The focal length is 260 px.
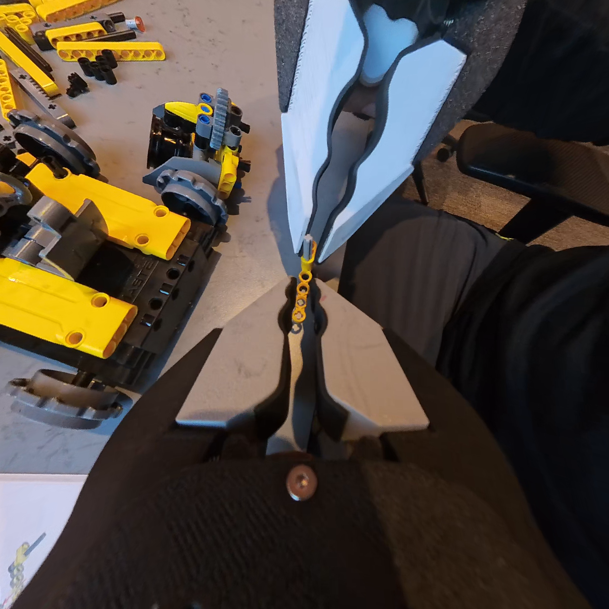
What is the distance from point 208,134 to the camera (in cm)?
14.1

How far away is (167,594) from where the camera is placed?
3.8cm

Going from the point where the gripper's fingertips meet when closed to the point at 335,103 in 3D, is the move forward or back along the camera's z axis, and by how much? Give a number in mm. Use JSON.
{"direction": "back", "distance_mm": 43}

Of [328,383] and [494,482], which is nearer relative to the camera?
[494,482]

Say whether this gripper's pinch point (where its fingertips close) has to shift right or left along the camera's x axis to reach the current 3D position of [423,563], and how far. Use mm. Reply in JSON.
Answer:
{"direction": "right", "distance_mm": 19}

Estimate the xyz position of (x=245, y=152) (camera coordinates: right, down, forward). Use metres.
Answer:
(-0.044, -0.114, 0.191)

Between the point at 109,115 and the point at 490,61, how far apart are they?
0.229 metres

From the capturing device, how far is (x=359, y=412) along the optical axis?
6.7cm

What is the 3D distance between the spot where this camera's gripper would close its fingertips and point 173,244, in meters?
0.071

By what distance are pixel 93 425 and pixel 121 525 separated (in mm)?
83

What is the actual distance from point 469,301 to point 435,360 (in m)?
0.074

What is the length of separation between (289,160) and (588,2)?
0.223 metres

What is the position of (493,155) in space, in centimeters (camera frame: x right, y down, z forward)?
(21.3, -16.8, 28.9)

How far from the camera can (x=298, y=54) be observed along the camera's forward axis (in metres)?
0.103

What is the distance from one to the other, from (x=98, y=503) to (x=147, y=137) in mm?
216

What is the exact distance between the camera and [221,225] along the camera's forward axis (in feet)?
0.517

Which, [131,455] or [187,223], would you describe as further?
[187,223]

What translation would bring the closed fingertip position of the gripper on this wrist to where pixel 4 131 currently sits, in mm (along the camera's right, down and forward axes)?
(-192, -96, 11)

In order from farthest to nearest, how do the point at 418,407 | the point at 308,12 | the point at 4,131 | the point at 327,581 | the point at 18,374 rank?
the point at 4,131, the point at 18,374, the point at 308,12, the point at 418,407, the point at 327,581

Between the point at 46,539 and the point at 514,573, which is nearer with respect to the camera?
the point at 514,573

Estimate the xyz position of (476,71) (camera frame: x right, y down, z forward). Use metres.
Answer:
(0.069, -0.093, 0.102)

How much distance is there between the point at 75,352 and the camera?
0.111m

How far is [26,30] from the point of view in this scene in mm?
185

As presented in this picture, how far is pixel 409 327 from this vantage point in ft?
0.881

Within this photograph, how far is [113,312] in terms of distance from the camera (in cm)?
10.5

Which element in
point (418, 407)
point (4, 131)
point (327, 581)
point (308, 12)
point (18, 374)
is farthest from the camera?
point (4, 131)

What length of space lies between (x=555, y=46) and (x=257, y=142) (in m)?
0.214
